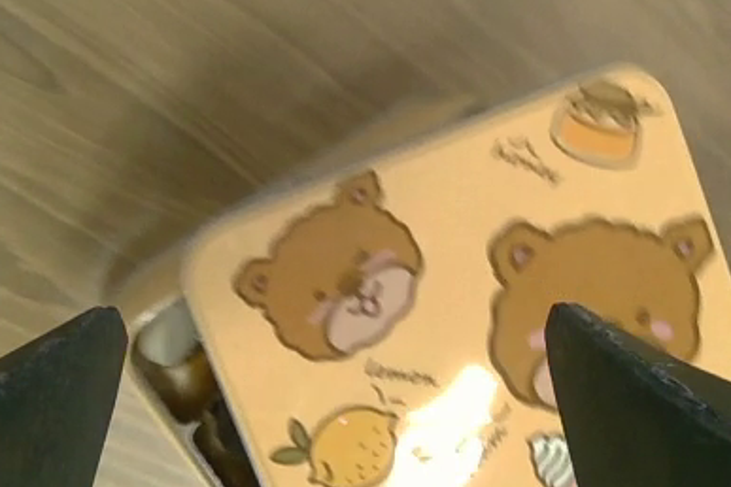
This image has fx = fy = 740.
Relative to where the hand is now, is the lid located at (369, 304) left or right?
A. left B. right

B.

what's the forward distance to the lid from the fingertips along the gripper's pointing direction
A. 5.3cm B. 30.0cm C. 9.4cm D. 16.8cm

A.

